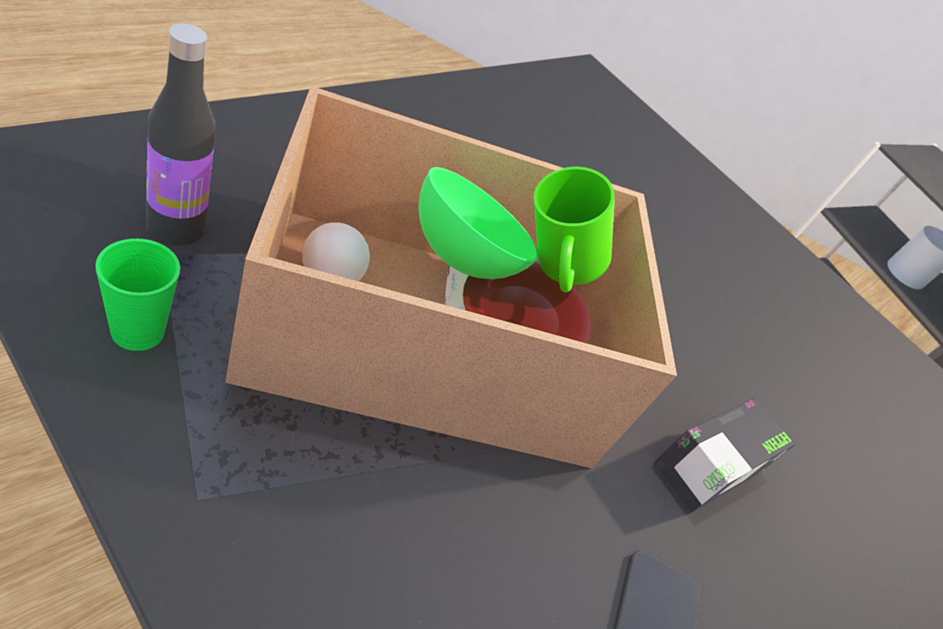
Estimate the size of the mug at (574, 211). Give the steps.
Physical span: about 11.6 cm
Edge pixels: (574, 167), (574, 284)
Apparent span = 284 - 167 = 117 px
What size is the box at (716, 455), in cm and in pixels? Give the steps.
Physical span: about 13.7 cm
Edge pixels: (673, 487), (770, 416)
Apparent span = sqrt((770 - 673)^2 + (487 - 416)^2) = 120 px
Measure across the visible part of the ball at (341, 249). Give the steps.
Physical span: about 6.8 cm
Edge pixels: (306, 240), (369, 257)
Apparent span = sqrt((369 - 306)^2 + (257 - 240)^2) = 65 px
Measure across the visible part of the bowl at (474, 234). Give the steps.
Physical span: about 12.4 cm
Edge pixels: (420, 190), (520, 271)
Apparent span = sqrt((520 - 420)^2 + (271 - 190)^2) = 129 px
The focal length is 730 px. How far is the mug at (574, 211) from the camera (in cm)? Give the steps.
Depth = focal length * physical span / apparent span = 730 * 11.6 / 117 = 72.4 cm
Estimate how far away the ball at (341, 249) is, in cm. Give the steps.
Depth = focal length * physical span / apparent span = 730 * 6.8 / 65 = 76.4 cm
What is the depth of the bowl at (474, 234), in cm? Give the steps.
Depth = focal length * physical span / apparent span = 730 * 12.4 / 129 = 70.2 cm
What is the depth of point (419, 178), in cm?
81.4
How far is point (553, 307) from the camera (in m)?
0.788
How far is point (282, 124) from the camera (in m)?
0.964
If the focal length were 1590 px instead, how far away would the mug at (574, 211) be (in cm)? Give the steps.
Depth = focal length * physical span / apparent span = 1590 * 11.6 / 117 = 157.6 cm
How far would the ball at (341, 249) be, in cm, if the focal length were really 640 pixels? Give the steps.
Depth = focal length * physical span / apparent span = 640 * 6.8 / 65 = 67.0 cm
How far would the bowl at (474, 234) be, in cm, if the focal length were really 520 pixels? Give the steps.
Depth = focal length * physical span / apparent span = 520 * 12.4 / 129 = 50.0 cm
